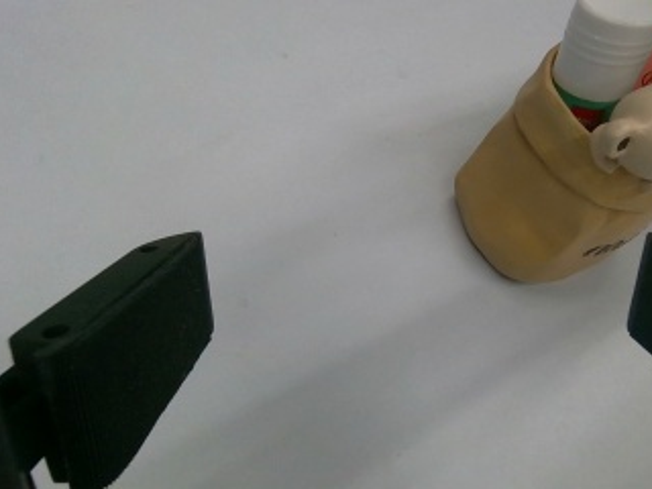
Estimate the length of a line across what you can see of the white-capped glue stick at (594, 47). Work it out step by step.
True size ≈ 2.5 cm
Edges: (565, 33), (640, 70)
Size in pixels = √((640 − 565)² + (70 − 33)²) = 84 px
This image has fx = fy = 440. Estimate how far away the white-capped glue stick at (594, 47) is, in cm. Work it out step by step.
Distance from the camera = focal length × true size ÷ size in pixels = 440 × 2.5 ÷ 84 = 13.1 cm
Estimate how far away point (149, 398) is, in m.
0.073
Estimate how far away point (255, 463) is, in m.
0.145
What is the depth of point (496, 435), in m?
0.165
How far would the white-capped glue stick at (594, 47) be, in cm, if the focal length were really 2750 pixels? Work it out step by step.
Distance from the camera = focal length × true size ÷ size in pixels = 2750 × 2.5 ÷ 84 = 81.8 cm
